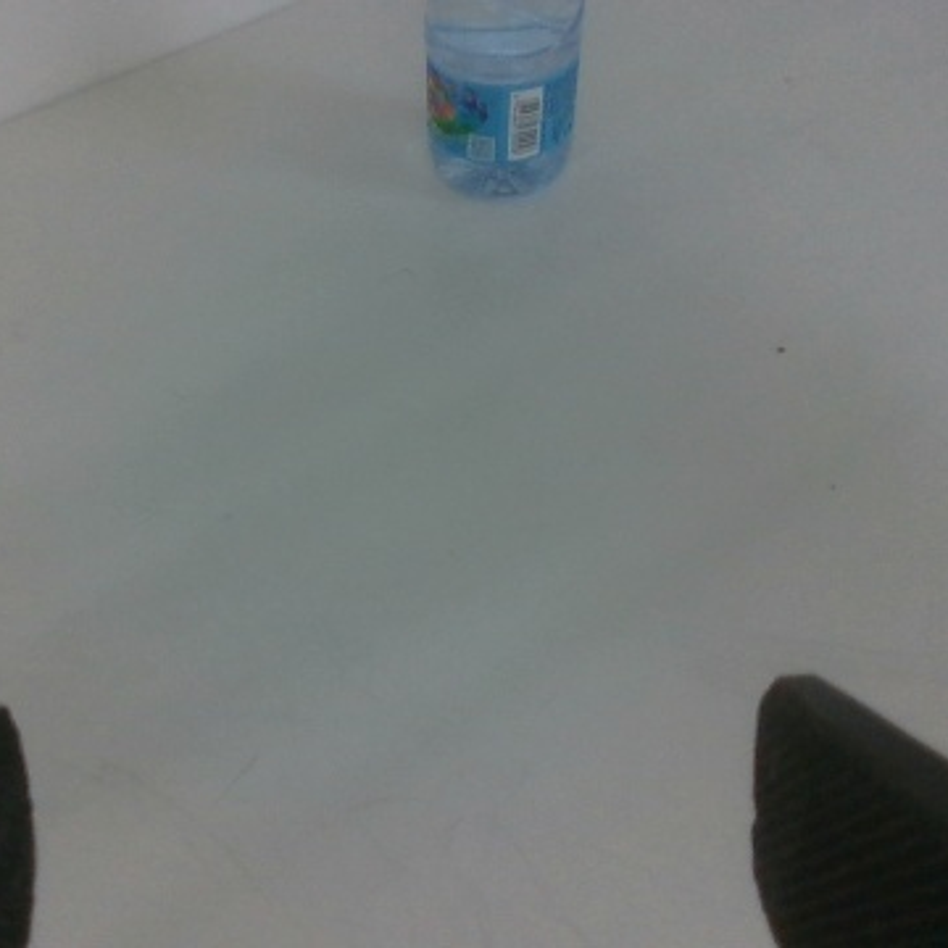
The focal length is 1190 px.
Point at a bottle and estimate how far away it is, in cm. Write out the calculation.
Position in the image: (504, 93)
Edge pixels: (427, 98), (575, 98)
Size in the image = 575 - 427 = 148 px
Real size ≈ 6.3 cm
Depth = focal length · real size / size in the image = 1190 · 6.3 / 148 = 50.7 cm
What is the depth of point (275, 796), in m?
0.367
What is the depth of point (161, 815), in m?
0.366
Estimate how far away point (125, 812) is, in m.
0.368
